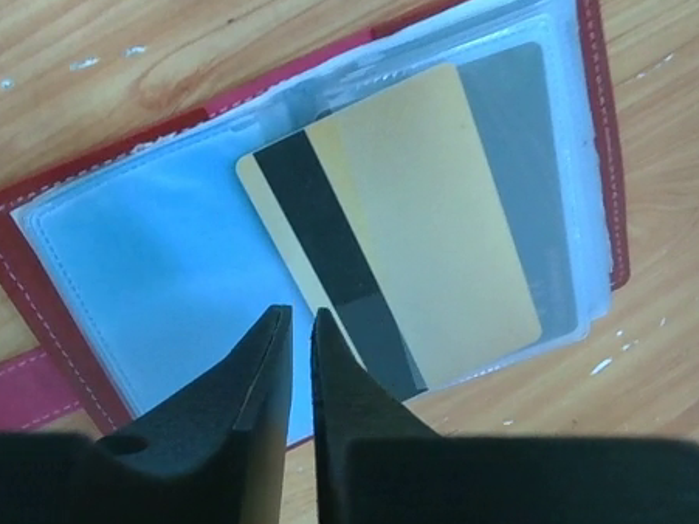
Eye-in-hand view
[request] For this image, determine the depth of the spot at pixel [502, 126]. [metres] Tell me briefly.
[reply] Approximately 0.157 m.
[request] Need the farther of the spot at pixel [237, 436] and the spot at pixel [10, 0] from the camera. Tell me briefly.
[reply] the spot at pixel [10, 0]
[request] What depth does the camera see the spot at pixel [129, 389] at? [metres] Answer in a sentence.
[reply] It's 0.167 m away.
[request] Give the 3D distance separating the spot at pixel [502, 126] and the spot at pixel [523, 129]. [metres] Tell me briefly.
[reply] About 0.006 m apart.
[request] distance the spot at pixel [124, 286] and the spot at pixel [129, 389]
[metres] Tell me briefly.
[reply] Estimated: 0.029 m.
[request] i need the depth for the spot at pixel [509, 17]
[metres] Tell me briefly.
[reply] 0.147 m or so.
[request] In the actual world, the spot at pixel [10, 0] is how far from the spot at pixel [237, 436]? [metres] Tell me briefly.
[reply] About 0.105 m.
